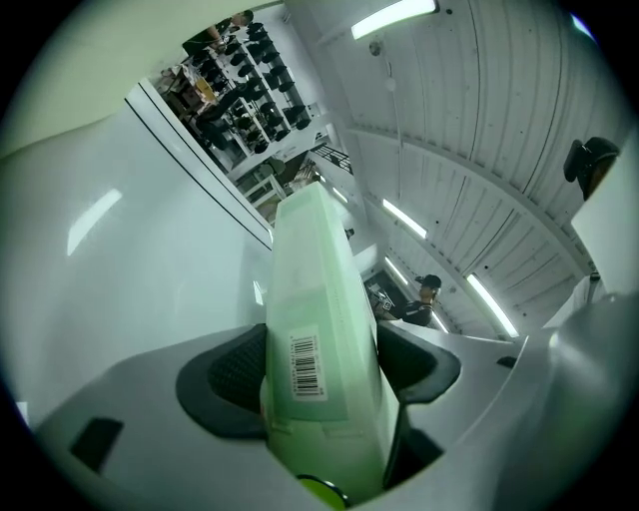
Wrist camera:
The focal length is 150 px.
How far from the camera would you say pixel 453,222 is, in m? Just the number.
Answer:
2.01
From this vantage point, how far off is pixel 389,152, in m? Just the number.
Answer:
2.45
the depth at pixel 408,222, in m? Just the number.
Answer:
2.61
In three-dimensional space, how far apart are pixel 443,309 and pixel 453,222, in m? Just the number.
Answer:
3.14
